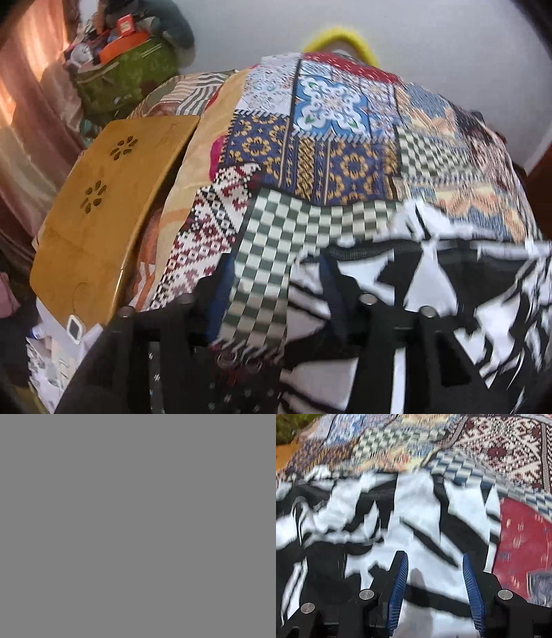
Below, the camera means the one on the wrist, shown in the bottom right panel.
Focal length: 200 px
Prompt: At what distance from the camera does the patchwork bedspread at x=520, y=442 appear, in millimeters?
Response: 318 mm

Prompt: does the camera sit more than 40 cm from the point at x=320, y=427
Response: yes

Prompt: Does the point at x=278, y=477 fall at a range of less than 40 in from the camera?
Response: yes

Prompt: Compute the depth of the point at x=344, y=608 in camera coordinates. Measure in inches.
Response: 2.8 in

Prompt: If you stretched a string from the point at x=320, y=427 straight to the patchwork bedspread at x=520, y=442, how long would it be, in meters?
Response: 0.597 m

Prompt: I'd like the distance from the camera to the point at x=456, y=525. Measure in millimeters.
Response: 164 mm

